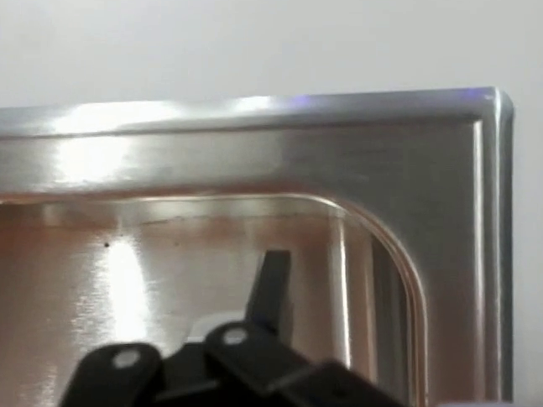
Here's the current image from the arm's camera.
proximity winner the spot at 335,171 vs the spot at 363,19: spot at 335,171
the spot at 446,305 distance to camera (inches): 7.9
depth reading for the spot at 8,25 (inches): 10.8
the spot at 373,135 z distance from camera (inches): 7.7
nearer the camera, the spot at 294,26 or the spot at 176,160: spot at 176,160
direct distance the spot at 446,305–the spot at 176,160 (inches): 4.0
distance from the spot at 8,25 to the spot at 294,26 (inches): 4.8
